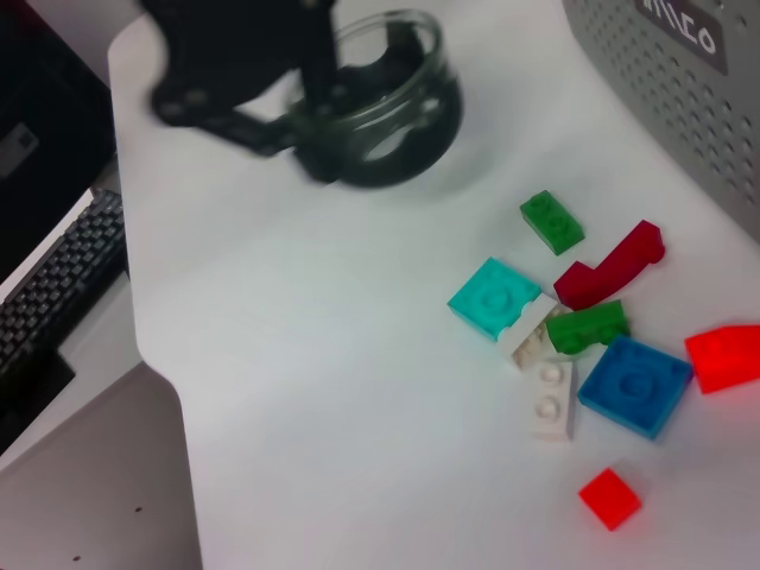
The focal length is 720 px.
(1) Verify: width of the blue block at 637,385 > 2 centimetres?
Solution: Yes
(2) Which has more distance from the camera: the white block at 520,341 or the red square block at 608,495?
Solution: Probably the white block.
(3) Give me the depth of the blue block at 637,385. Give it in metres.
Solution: Looks like 0.283 metres.
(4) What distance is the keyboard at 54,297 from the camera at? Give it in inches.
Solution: That's 32.6 inches.
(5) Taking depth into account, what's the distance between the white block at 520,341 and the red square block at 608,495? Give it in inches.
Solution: roughly 2.9 inches
